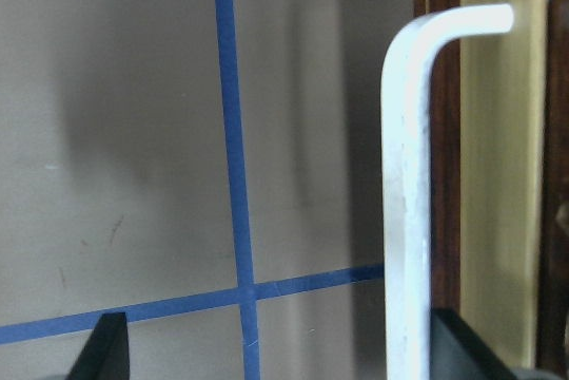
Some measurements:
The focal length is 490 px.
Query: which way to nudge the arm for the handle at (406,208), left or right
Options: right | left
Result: right
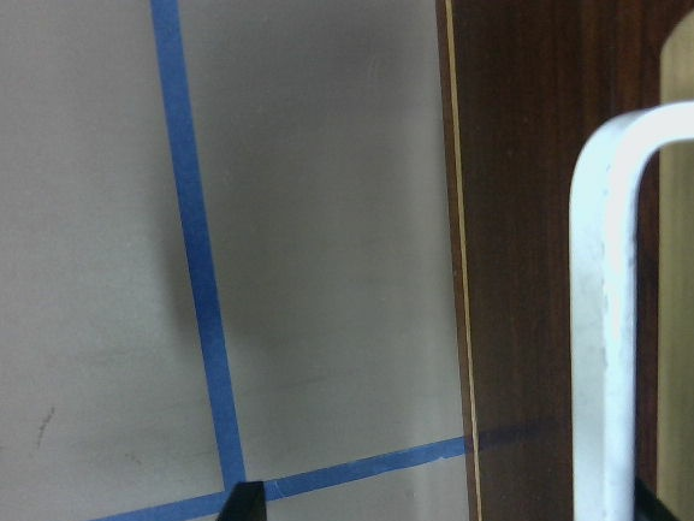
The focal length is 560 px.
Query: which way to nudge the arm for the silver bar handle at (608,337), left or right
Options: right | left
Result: right
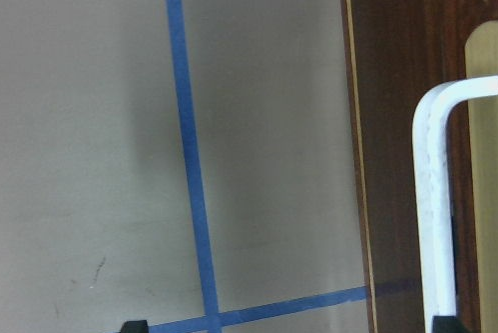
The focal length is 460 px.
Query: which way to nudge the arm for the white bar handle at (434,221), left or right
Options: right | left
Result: right
